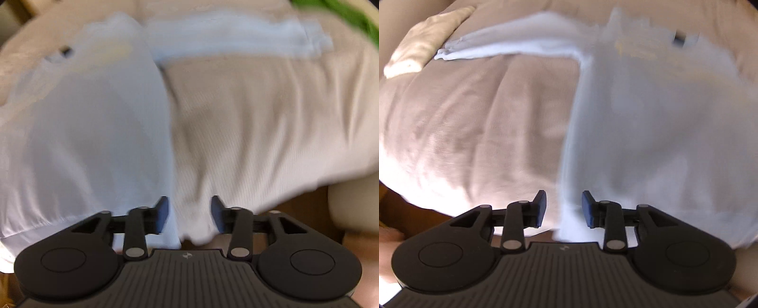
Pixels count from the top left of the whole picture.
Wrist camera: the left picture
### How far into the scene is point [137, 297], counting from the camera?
1.5 inches

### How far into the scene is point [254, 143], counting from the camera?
8.8 inches

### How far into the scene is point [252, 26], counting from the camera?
10.3 inches

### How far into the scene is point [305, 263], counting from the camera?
1.8 inches

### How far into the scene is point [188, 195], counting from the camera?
9.0 inches

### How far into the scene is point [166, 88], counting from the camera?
9.9 inches

